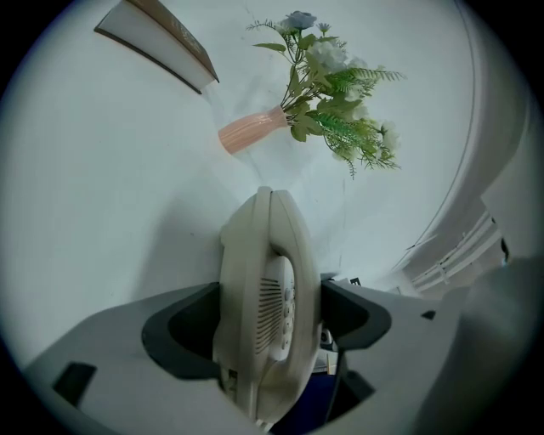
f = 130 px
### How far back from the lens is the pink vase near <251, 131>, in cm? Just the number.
21.3

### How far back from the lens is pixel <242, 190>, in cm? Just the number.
26.5

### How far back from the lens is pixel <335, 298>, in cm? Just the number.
6.3

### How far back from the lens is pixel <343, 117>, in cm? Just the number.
16.3

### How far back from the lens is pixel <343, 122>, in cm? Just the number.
16.7

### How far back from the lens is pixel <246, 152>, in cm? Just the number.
36.9

